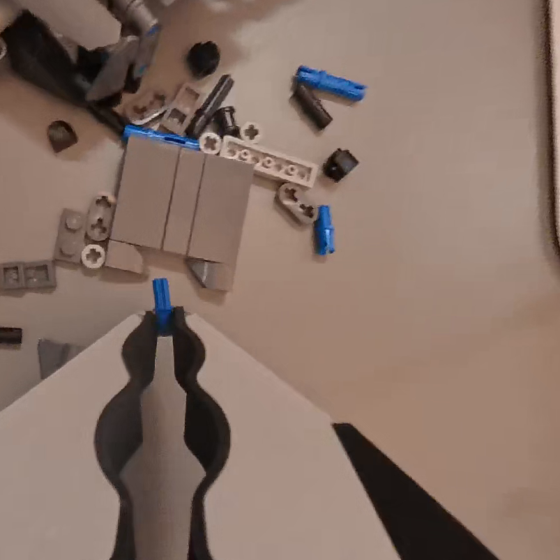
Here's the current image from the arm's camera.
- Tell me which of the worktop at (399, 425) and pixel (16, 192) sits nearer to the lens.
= pixel (16, 192)
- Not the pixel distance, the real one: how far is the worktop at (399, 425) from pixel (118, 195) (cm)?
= 11.9
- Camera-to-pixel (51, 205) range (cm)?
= 17.0
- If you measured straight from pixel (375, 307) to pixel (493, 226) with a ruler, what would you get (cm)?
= 5.4
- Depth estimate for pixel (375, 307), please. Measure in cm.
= 20.2
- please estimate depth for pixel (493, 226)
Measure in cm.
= 22.3
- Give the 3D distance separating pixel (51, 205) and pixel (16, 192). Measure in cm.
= 1.1
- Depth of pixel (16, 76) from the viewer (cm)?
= 17.4
